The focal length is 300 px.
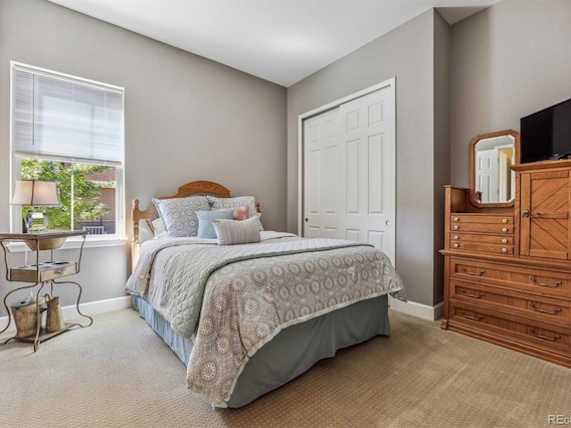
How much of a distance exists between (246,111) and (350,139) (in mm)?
1524

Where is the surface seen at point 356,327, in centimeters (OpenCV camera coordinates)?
(54, 86, 224)

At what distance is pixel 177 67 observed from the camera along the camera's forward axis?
355cm

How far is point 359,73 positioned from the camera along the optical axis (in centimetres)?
352

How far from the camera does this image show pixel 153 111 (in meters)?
3.37

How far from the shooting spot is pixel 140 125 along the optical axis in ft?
10.7

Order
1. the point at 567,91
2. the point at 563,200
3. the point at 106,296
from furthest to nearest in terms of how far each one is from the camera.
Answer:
the point at 106,296 → the point at 567,91 → the point at 563,200

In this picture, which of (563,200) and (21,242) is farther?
(21,242)

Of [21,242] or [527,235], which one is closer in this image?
[527,235]

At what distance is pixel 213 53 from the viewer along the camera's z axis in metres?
3.65

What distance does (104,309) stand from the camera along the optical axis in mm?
3051

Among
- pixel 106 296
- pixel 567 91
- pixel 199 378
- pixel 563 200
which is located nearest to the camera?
pixel 199 378

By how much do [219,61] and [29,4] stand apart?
184 centimetres

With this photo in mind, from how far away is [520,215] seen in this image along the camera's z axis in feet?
7.16

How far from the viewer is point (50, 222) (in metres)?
2.88

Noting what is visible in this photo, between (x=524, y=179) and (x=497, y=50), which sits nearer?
(x=524, y=179)

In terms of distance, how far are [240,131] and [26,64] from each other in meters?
2.21

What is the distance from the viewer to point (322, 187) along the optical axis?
4.12 m

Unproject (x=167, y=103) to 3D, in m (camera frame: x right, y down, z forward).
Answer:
(-1.37, -1.28, 3.46)

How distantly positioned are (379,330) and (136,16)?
3.73 metres

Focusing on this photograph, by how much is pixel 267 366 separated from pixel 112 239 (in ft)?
7.52

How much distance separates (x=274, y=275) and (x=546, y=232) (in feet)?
6.45

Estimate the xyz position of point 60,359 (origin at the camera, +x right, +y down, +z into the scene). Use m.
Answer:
(-1.57, 1.02, 2.10)
